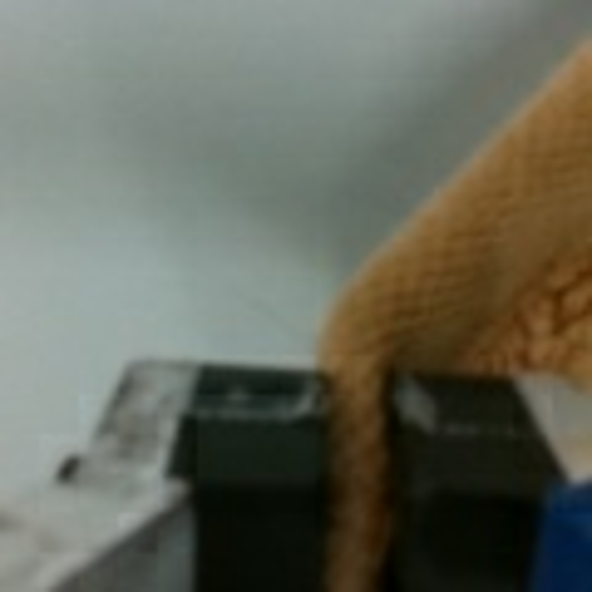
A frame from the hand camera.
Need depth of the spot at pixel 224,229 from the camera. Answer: 12.9 centimeters
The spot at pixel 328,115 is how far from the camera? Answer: 12.3 centimeters
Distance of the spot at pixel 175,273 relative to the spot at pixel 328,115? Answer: 3.8 centimeters
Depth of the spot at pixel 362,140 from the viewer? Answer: 12.3 centimeters
